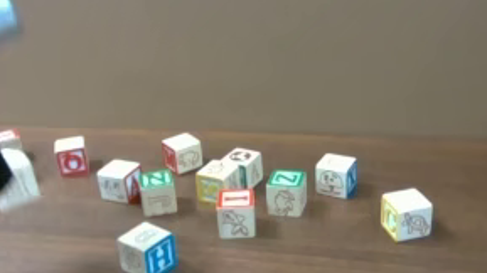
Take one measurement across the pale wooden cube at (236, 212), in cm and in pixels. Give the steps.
Actual size ≈ 3.9 cm
Opposite edges: (236, 191), (236, 238)
Apparent size = 238 - 191 = 47 px
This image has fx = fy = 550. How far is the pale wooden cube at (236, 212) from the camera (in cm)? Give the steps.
Distance = focal length × actual size / apparent size = 550 × 3.9 / 47 = 45.6 cm
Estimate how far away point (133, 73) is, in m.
0.651
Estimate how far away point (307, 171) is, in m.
0.560
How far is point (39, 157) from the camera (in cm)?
61.9
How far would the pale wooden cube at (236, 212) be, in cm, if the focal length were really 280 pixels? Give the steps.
Distance = focal length × actual size / apparent size = 280 × 3.9 / 47 = 23.2 cm
